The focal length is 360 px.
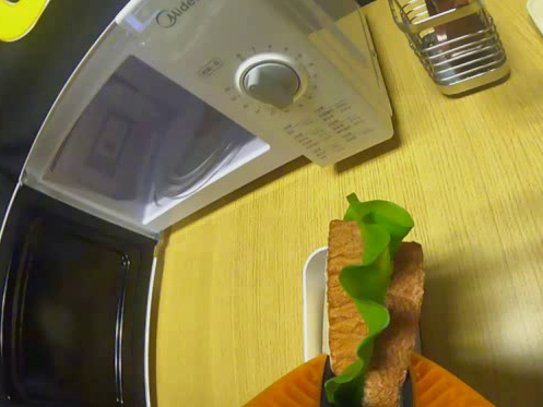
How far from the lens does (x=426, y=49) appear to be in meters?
0.23

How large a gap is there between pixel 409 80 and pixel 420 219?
0.17 metres

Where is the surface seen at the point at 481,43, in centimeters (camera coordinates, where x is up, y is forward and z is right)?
(14.6, 20.9, 15.3)

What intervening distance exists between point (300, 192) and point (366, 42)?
19.9 cm

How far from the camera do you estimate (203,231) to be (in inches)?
18.43

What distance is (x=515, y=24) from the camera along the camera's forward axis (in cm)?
24.1

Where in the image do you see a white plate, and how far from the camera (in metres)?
(313, 298), 0.238 metres

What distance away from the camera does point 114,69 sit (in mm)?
242

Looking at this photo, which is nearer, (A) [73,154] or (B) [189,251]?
(A) [73,154]

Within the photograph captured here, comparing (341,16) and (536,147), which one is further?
(341,16)

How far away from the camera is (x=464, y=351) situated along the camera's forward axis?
17.8 cm

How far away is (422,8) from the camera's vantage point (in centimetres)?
26.1

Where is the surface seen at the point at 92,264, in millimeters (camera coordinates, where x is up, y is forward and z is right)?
(-95, 453, -266)

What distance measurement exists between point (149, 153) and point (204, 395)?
32.3cm

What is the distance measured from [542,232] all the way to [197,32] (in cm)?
26.0

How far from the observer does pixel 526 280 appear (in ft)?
0.55

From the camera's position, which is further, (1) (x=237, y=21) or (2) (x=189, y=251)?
(2) (x=189, y=251)

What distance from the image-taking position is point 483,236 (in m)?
0.20
